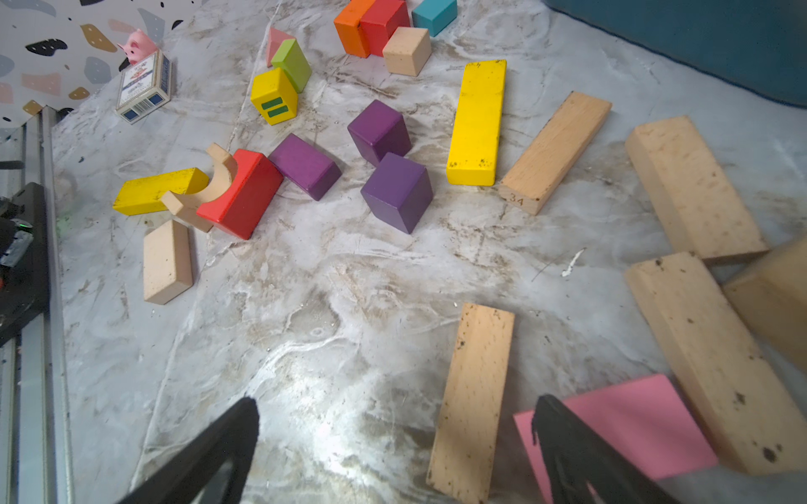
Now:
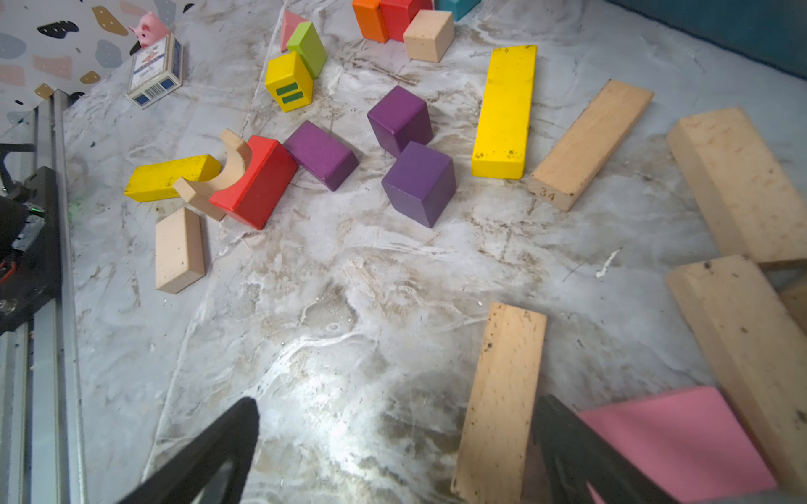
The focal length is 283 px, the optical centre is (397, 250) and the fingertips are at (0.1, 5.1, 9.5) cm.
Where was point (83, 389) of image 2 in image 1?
[71, 402]
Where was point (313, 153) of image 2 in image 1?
[297, 165]
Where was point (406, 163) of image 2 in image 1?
[382, 173]
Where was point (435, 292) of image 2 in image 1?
[413, 295]
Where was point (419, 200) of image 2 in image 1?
[396, 209]
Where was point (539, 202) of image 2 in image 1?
[510, 207]
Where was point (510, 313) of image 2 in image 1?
[481, 312]
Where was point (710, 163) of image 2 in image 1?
[661, 167]
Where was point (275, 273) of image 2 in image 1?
[262, 281]
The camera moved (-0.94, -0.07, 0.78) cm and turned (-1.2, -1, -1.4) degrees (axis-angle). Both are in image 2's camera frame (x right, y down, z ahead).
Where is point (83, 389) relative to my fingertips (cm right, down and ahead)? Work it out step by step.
Match in image 1: (71, 402)
Lens distortion: small
With the camera's turn undone = (71, 402) rotated by (1.2, 1, 1.4) degrees = (82, 384)
Disparity in y = 384 - 389 = -5 px, too small to triangulate
Depth: about 20.3 cm
Right of the camera: about -22.6 cm
Down from the camera: about 9.4 cm
From the fingertips = (right, down, depth) - fingertips = (-22.6, 9.4, 20.3) - (0.1, 5.1, 9.5) = (-22.7, 4.3, 10.8) cm
Would the fingertips close on that exact spot? no
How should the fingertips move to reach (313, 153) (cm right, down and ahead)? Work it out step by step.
Match in image 1: (297, 165)
Lens distortion: small
With the camera's turn undone = (297, 165) rotated by (1.2, 1, 1.4) degrees = (304, 157)
Disparity in x = 304 - 313 = -9 px, too small to triangulate
Depth: about 20.7 cm
Right of the camera: about -6.2 cm
Down from the camera: about -6.6 cm
From the fingertips = (right, down, depth) - fingertips = (-6.2, -6.6, 20.7) - (0.1, 5.1, 9.5) = (-6.3, -11.7, 11.2) cm
Would the fingertips close on that exact spot? no
